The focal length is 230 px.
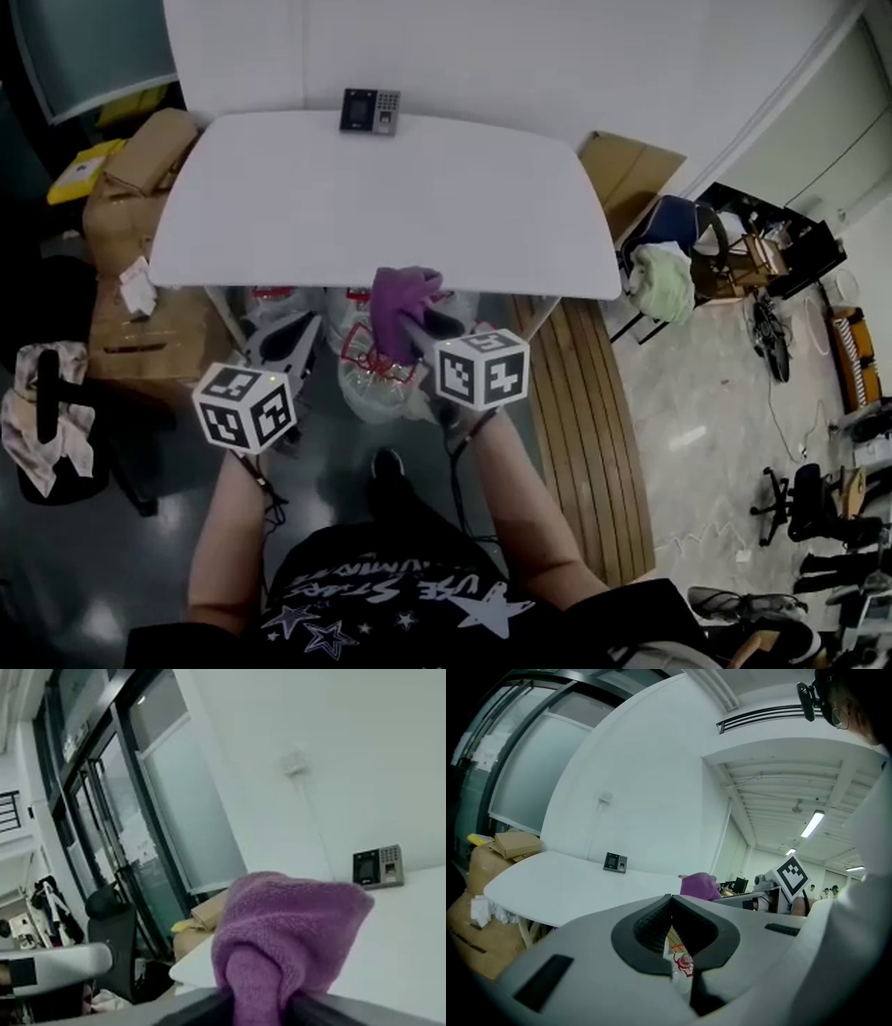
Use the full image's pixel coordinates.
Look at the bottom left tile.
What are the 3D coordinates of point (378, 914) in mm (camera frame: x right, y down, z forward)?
(376, 156, 463)

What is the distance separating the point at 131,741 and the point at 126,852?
1.090m

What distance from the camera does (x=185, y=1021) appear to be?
0.214ft

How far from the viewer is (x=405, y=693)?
56.0cm

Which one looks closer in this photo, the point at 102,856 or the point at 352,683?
the point at 352,683

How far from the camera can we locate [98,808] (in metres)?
2.446

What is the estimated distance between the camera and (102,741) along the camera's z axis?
2.206 metres

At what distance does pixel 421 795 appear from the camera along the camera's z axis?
0.602 m

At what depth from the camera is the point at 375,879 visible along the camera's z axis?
0.586 meters

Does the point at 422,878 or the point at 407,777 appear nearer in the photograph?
the point at 422,878

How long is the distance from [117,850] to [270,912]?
255.8cm

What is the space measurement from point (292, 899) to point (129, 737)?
223.4 centimetres

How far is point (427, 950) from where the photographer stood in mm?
276

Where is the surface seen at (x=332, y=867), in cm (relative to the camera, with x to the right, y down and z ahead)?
(43.8, 7.2, 84.6)

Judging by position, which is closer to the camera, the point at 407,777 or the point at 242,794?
the point at 407,777

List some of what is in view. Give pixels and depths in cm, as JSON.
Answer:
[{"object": "purple cloth", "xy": [281, 931], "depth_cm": 9.5}]

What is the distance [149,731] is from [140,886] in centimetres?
150.0

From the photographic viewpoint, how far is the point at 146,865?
218.2 centimetres
